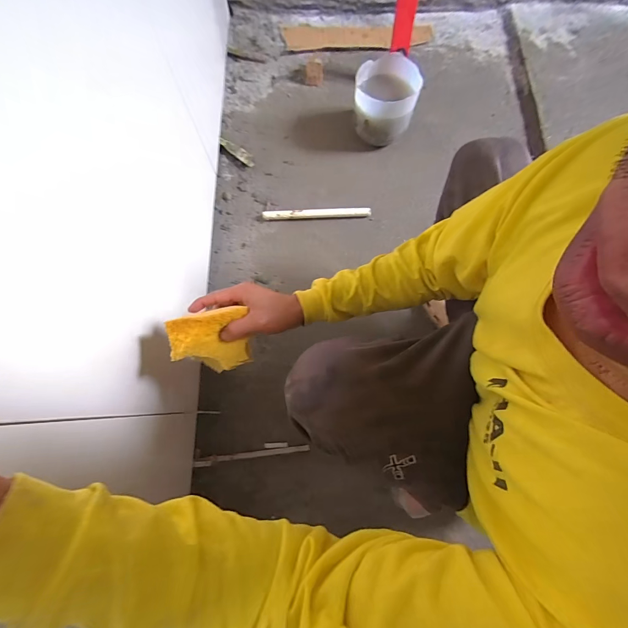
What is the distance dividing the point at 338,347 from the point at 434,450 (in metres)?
0.17

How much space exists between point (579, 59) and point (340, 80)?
0.73 m

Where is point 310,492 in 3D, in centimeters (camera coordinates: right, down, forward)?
(-0.7, 36.6, 66.3)

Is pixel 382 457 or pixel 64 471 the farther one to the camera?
pixel 64 471

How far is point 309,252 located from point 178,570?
712 mm

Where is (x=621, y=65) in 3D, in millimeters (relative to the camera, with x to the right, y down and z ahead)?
(920, -743, 973)

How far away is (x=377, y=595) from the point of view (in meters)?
0.19

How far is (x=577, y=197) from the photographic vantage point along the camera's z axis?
0.775 ft

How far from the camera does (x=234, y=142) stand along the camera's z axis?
0.88 meters

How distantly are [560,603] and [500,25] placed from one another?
144.2 cm

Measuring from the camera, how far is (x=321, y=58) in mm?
973

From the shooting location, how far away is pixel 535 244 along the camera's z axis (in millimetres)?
262

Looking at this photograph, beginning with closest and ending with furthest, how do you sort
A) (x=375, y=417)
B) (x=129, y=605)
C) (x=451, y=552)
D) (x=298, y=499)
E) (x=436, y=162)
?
(x=129, y=605)
(x=451, y=552)
(x=375, y=417)
(x=298, y=499)
(x=436, y=162)

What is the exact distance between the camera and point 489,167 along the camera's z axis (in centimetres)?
47.3

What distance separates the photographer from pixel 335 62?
96.9 cm

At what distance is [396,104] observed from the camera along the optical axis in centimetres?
76.7

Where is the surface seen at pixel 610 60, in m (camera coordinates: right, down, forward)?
(0.896, -0.766, 0.983)

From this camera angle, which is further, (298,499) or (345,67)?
(345,67)

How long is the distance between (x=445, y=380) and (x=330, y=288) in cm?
18.9

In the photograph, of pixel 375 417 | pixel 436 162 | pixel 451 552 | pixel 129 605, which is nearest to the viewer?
pixel 129 605

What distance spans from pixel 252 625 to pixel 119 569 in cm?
9.1

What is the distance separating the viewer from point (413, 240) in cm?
47.1

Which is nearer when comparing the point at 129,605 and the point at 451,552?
the point at 129,605
